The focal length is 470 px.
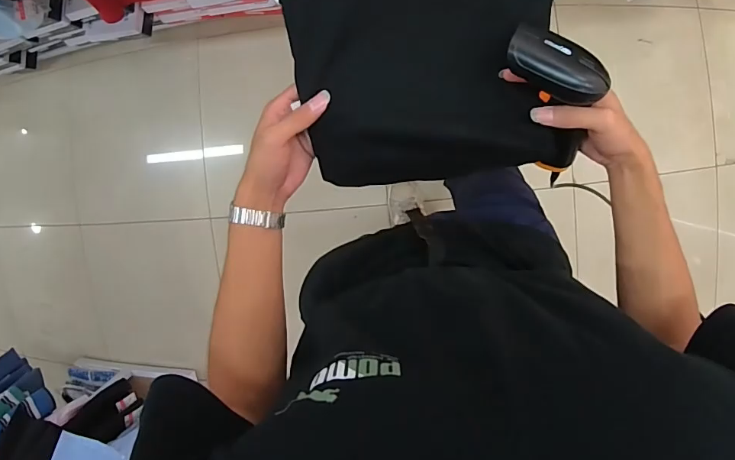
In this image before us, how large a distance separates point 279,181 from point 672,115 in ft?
4.55

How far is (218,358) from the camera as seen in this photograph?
1.455 feet

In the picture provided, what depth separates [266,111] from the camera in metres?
0.46

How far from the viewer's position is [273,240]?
1.573ft

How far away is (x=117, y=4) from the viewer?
0.71 meters

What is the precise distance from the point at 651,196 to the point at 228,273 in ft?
1.42

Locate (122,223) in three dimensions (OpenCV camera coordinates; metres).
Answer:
(-0.812, 0.010, 1.403)

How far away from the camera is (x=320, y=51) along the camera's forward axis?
42.5 cm

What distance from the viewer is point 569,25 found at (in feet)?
3.97

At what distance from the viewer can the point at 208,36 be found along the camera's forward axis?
132.3cm

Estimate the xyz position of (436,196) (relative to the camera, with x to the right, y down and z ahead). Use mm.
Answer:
(194, -94, 1309)

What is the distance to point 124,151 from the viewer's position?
1378mm

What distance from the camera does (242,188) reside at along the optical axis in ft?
1.51

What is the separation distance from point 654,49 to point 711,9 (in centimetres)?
30.3

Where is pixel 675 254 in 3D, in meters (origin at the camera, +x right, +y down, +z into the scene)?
(0.308, 0.036, 0.402)
